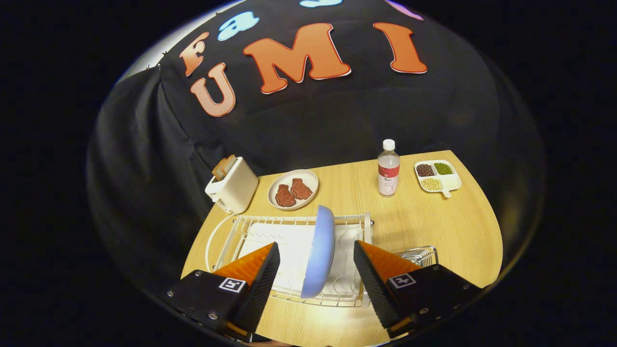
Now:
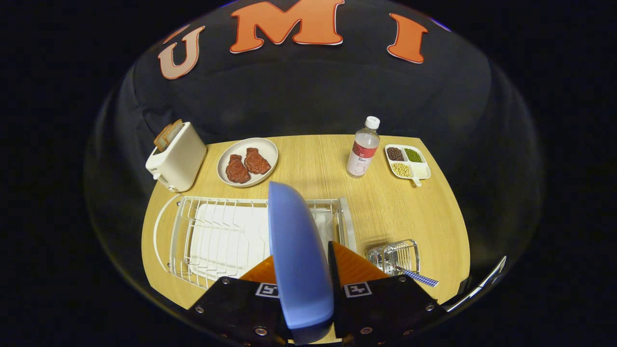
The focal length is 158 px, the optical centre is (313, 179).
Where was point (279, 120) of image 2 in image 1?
[318, 152]
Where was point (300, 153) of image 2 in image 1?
[337, 180]
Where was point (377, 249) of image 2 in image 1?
[403, 256]
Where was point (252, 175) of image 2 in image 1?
[297, 200]
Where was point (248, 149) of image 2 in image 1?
[294, 179]
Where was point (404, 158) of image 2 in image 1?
[433, 172]
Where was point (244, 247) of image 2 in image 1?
[285, 258]
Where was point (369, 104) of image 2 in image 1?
[394, 126]
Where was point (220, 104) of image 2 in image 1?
[265, 142]
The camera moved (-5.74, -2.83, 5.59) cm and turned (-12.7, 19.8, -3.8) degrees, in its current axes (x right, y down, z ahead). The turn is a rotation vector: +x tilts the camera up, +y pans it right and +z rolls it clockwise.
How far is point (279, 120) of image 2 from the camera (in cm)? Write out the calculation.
Match in image 1: (318, 152)
Lens distortion: too large to triangulate
Estimated depth ≈ 53.1 cm
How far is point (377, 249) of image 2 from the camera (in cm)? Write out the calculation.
Match in image 1: (403, 256)
Lens distortion: too large to triangulate
Estimated depth ≈ 26.6 cm
